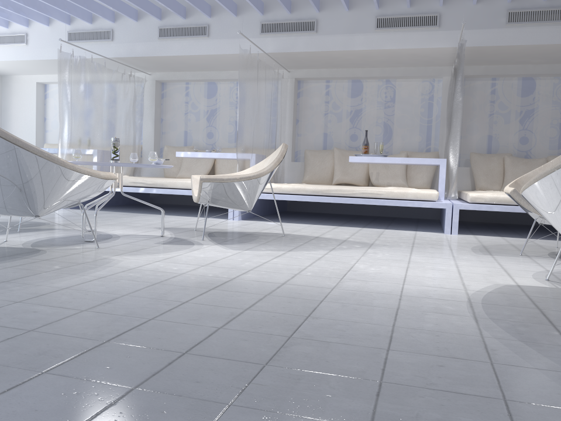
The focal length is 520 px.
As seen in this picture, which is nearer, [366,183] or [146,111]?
[366,183]

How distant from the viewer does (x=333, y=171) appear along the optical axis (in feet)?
23.3

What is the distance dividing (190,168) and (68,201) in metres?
4.67

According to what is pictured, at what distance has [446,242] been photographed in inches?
169

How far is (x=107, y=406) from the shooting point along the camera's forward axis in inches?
41.8

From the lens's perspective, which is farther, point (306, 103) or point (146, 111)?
point (146, 111)

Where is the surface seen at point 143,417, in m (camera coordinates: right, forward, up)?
(-0.27, 1.02, -0.41)

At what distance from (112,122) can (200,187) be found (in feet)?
12.9

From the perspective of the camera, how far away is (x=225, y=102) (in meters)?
7.84

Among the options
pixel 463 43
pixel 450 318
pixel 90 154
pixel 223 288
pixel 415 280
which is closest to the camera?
pixel 450 318

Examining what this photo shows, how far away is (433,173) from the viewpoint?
6782mm

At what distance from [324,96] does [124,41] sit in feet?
9.28

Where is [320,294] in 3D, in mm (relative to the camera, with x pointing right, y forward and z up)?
(169, 2178, -351)

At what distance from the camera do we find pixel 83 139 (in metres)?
6.46

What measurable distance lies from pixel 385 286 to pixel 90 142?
5.32m

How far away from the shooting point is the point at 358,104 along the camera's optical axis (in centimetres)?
730

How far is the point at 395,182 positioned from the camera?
22.1 feet

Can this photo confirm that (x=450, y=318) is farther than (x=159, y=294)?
No

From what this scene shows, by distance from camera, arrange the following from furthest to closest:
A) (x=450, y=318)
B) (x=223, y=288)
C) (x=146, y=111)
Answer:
(x=146, y=111)
(x=223, y=288)
(x=450, y=318)

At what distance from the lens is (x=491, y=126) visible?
685 centimetres

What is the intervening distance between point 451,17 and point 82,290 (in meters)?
5.21

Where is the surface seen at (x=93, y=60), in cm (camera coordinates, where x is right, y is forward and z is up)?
(-260, 718, 209)

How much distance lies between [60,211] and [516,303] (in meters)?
5.07
